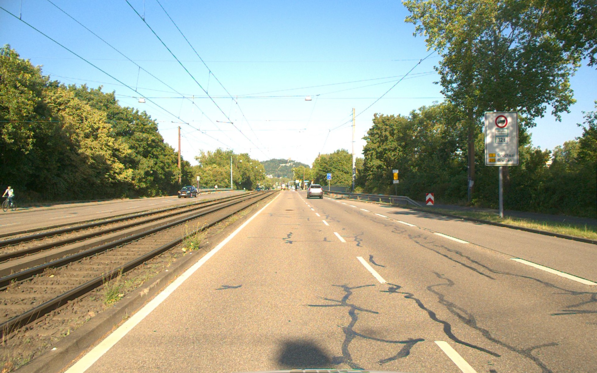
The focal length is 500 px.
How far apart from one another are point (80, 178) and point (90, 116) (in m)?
11.8

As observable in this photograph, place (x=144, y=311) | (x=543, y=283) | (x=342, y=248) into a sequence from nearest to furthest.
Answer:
1. (x=144, y=311)
2. (x=543, y=283)
3. (x=342, y=248)

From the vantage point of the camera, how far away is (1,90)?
3649 centimetres

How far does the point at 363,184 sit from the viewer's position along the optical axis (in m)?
72.6

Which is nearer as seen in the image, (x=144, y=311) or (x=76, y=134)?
(x=144, y=311)

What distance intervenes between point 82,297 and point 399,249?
7658 millimetres

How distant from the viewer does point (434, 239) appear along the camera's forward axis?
14727 millimetres

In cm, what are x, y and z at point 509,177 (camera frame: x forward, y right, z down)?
(3183, 1304, -36)

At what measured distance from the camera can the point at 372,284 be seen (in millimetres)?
7945

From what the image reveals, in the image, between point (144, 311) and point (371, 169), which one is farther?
point (371, 169)

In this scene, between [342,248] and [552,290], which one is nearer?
[552,290]

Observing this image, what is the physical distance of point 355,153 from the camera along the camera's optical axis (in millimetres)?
77777

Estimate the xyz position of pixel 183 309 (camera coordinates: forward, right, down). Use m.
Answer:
(6.28, -1.50, 1.50)

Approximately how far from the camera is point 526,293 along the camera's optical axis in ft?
24.2

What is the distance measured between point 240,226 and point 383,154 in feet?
166

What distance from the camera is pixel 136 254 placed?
1166 cm

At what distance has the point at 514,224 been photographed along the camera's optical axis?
19330mm

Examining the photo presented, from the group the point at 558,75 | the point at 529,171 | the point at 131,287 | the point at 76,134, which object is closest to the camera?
the point at 131,287

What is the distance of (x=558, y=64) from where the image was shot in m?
32.2

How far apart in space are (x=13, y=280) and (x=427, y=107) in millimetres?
51733

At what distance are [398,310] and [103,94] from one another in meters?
72.0

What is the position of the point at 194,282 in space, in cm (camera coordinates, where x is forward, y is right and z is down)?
(798, -173, 150)

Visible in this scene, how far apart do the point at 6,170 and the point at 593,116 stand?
45.0 m
